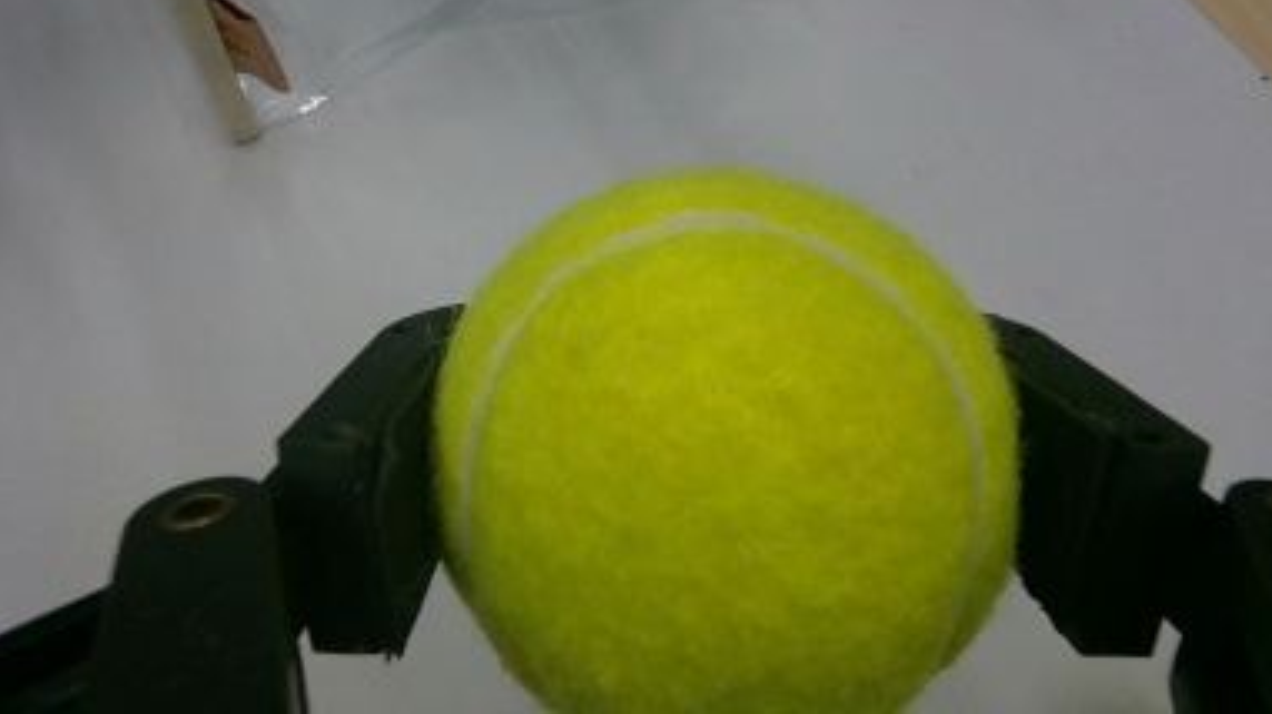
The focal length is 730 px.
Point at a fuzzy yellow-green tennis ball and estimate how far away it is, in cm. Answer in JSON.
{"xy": [729, 438], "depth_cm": 6.1}
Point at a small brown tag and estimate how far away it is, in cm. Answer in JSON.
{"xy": [238, 28], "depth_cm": 20.0}
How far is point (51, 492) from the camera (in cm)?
19.8
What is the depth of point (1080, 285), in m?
0.23
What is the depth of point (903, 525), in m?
0.06
